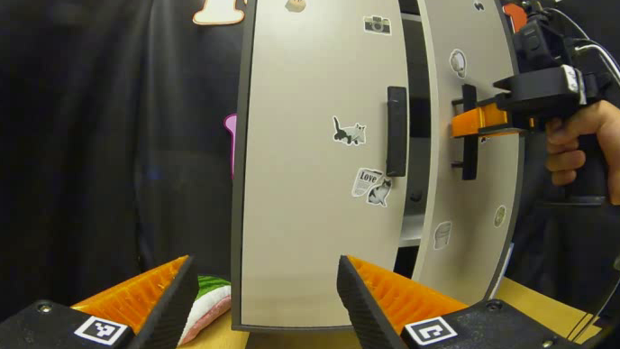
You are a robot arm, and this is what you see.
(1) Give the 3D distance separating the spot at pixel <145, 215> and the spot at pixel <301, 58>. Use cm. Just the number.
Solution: 76.5
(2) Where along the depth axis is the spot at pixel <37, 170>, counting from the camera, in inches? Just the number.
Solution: 15.0
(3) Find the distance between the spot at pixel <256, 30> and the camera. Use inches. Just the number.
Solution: 15.1
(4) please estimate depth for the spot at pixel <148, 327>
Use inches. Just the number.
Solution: 3.0
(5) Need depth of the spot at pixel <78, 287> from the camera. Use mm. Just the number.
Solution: 502
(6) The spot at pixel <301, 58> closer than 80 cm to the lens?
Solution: yes
